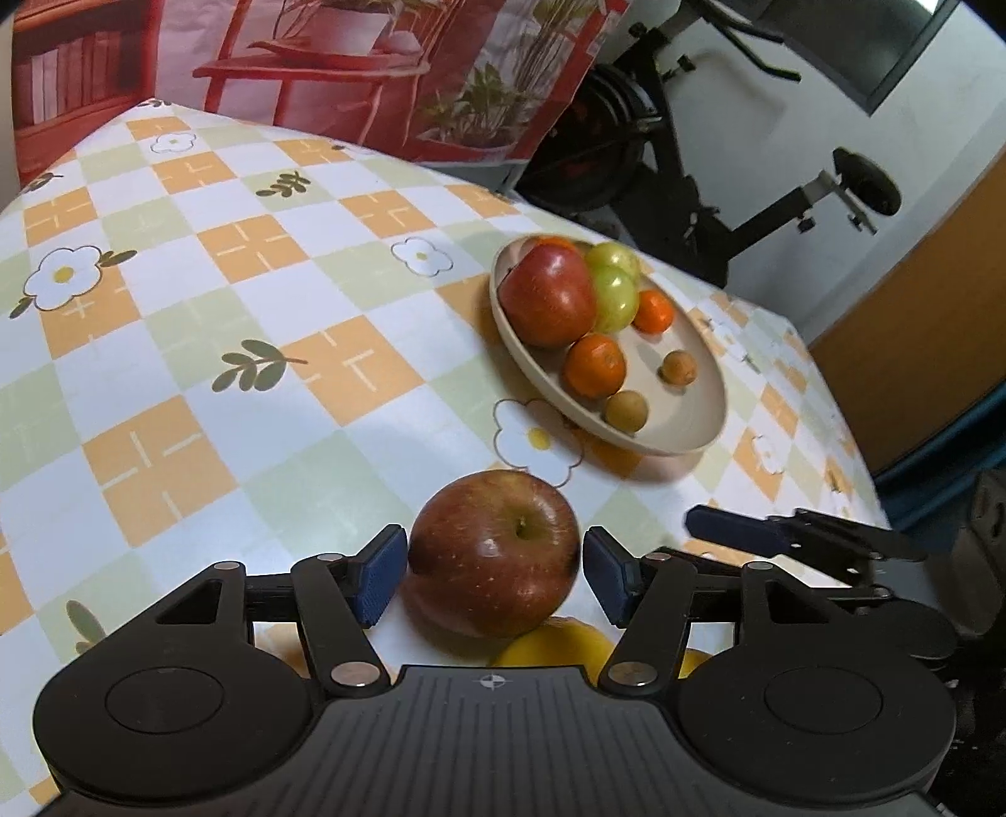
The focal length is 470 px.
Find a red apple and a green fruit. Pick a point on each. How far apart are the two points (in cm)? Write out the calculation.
Red apple: at (494, 545), depth ≈ 14.0 cm
Green fruit: at (616, 290), depth ≈ 29.7 cm
Difference across the image ≈ 15.0 cm
Depth difference = 29.7 − 14.0 = 15.7 cm
Straight-line distance = √(difference across the image² + depth difference²) = √(15.0² + 15.7²) = 21.7 cm
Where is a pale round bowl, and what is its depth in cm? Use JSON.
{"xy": [686, 421], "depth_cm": 31.4}
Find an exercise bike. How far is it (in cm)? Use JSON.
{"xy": [588, 163], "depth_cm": 118.2}
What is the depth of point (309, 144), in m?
0.334
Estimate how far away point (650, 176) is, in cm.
111.6
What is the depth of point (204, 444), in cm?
17.4
